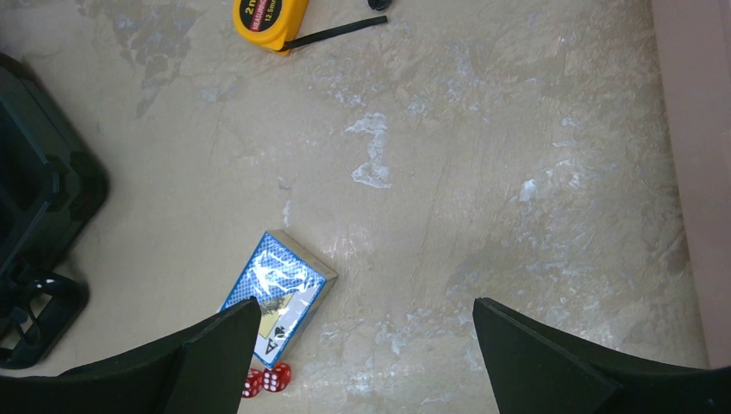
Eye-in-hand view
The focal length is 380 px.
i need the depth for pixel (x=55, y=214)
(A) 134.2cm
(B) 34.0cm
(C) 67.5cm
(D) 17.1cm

B

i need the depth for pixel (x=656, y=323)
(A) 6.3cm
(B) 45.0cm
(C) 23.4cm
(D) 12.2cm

C

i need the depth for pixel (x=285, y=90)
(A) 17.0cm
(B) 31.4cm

B

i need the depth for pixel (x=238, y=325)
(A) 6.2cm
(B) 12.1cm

B

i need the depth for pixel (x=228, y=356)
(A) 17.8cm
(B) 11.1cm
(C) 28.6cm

B

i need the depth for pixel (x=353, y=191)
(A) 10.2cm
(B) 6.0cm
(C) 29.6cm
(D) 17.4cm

C

